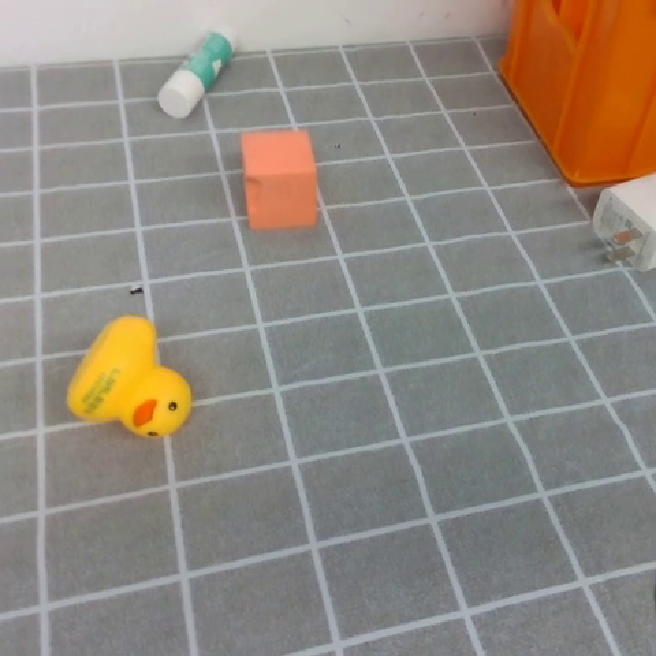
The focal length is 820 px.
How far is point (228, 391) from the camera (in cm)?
37.2
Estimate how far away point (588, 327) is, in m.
0.42
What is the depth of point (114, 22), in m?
0.53
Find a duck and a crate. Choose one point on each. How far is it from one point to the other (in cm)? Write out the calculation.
Duck: at (118, 383), depth ≈ 32.7 cm
Crate: at (632, 88), depth ≈ 44.4 cm
Gap in the image plane ≈ 27.9 cm
Depth gap = 44.4 − 32.7 = 11.7 cm
Total distance = √(gap in the image plane² + depth gap²) = √(27.9² + 11.7²) = 30.3 cm
